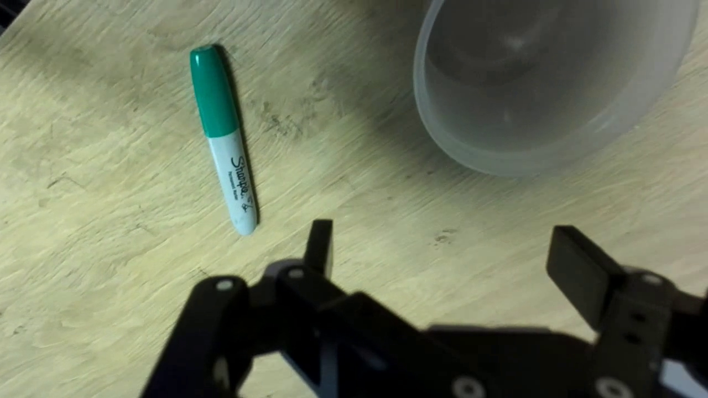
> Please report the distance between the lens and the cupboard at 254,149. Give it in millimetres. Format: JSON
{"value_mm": null}
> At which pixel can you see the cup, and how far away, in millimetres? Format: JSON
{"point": [531, 111], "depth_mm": 228}
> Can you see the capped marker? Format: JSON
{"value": true}
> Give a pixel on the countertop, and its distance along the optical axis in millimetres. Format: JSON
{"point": [105, 298], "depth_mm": 360}
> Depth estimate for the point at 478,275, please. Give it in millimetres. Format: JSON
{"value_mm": 375}
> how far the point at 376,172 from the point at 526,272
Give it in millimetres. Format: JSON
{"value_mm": 184}
